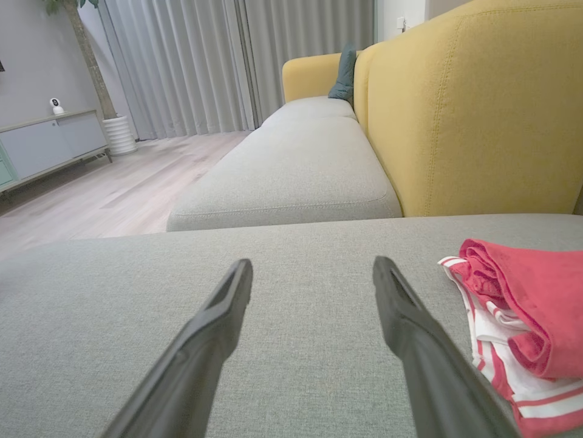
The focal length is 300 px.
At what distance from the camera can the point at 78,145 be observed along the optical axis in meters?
2.69

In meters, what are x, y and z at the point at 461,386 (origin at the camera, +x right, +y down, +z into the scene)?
(0.035, 0.034, 0.057)

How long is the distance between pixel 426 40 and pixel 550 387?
0.60 metres

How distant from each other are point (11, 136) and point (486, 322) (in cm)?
288.5

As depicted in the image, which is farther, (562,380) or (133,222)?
(133,222)

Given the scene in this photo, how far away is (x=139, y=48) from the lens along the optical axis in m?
3.65

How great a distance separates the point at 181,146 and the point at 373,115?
263.2cm

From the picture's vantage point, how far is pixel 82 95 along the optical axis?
3.20 m

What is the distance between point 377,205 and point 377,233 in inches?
10.02

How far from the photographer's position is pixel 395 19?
2.20 m

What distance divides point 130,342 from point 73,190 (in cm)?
254.5

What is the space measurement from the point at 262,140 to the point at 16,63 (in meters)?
2.72

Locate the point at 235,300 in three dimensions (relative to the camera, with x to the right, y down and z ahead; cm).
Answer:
(-1.7, 2.4, 8.8)

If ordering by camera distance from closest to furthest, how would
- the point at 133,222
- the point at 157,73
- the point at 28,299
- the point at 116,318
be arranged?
the point at 116,318
the point at 28,299
the point at 133,222
the point at 157,73

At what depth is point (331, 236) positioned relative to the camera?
1.441 feet

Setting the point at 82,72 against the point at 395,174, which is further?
the point at 82,72

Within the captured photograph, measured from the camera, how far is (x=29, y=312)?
14.47 inches

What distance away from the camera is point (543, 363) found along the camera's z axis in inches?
6.97

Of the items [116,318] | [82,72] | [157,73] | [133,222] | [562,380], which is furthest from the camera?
[157,73]

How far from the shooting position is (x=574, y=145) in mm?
486

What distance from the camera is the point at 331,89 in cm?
244.2

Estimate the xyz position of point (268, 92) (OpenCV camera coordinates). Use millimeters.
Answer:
(-273, -1490, 3695)

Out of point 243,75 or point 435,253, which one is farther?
point 243,75
